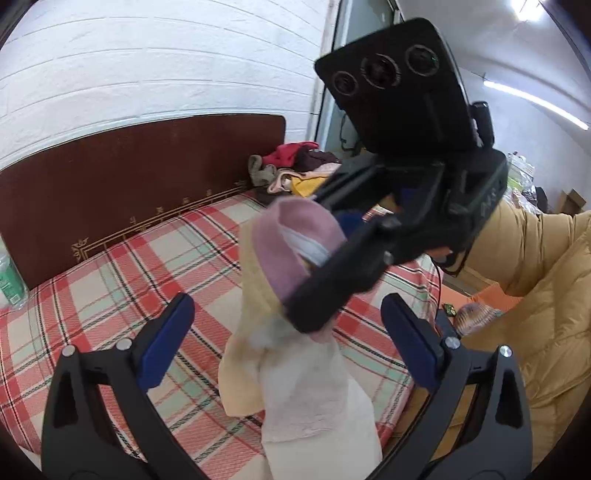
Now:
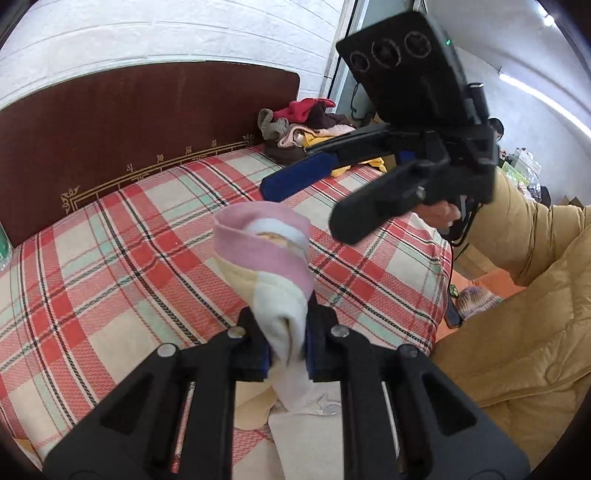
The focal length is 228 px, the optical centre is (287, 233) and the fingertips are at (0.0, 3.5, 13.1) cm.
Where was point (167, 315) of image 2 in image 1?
[176, 356]
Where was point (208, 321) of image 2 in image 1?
[209, 358]
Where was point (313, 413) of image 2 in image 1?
[304, 436]
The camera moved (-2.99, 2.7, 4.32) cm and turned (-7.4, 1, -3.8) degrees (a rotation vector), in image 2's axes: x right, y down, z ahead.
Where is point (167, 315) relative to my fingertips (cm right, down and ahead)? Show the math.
Same point in image 1: (176, 356)
Lens distortion: too large to triangulate
Estimated depth ≈ 23.0 cm
Right of the camera ≈ -14.2 cm
Down from the camera ≈ 9.7 cm
Offset = (right, down, depth) - fingertips = (-14.2, 9.7, 23.0) - (0.0, 3.5, 13.1) = (-14.2, 6.2, 9.9) cm
Between the fingers? no
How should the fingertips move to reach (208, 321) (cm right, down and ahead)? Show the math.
Same point in image 1: (209, 358)
Lens distortion: too large to triangulate
Estimated depth ≈ 24.2 cm
Right of the camera ≈ -9.2 cm
Down from the camera ≈ 10.3 cm
Offset = (right, down, depth) - fingertips = (-9.2, 10.3, 24.2) - (0.0, 3.5, 13.1) = (-9.2, 6.8, 11.1) cm
Between the fingers? no
